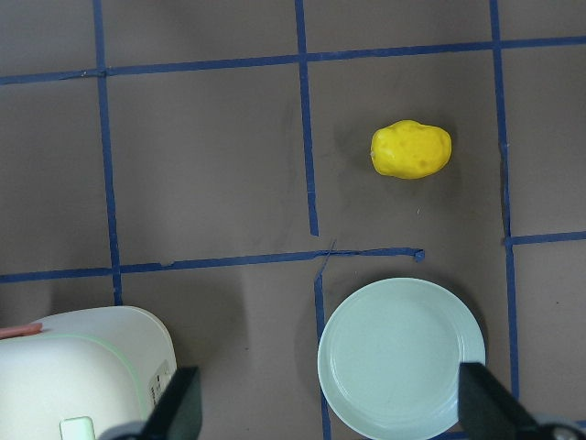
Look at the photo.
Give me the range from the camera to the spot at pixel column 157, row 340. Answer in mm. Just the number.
457

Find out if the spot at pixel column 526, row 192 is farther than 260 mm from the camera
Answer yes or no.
Yes

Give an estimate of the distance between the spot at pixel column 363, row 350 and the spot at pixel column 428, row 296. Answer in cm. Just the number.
10.2

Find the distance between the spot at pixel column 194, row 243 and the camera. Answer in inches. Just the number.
20.3

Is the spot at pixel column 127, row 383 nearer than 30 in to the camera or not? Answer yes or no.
Yes

